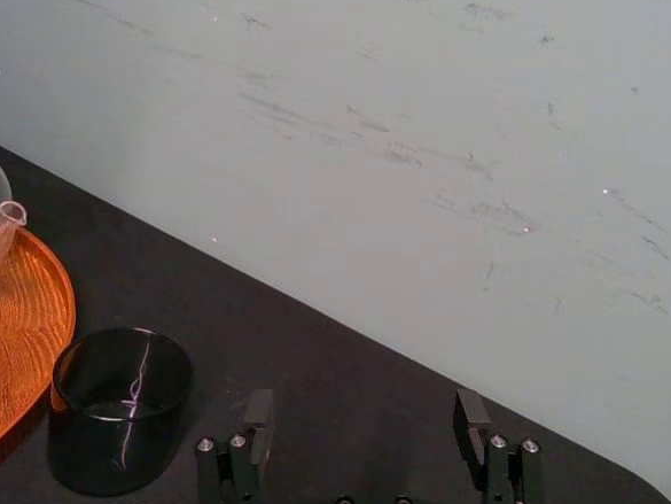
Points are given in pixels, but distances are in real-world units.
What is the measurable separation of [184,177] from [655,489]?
527mm

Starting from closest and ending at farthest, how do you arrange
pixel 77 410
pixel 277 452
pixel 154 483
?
pixel 77 410
pixel 154 483
pixel 277 452

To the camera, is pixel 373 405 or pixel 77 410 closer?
pixel 77 410

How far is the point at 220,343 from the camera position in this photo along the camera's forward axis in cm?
35.8

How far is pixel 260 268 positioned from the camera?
1.516ft

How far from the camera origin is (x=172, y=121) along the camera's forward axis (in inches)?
17.50

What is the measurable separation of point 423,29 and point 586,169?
0.17 metres

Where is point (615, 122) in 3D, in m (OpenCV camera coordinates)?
(0.207, -0.096, 0.328)

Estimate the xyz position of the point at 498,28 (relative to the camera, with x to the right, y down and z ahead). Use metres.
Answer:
(0.121, -0.166, 0.334)

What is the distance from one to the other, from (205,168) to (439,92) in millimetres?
232

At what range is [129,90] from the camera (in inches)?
17.73

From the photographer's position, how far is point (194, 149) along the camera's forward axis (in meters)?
0.45

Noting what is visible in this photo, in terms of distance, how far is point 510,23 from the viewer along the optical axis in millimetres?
330

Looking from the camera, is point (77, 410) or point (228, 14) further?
point (228, 14)

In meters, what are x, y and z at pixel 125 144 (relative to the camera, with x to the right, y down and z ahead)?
(-0.215, -0.110, 0.471)

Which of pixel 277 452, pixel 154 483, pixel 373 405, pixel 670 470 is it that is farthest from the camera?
pixel 670 470

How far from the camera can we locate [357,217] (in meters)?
0.41

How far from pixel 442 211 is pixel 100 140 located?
1.178ft

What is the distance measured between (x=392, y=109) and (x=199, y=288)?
0.759 ft

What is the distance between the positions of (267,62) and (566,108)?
9.69 inches

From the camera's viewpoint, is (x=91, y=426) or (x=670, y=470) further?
(x=670, y=470)

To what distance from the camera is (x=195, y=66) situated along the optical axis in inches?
16.54

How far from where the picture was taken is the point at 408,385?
39.3 centimetres
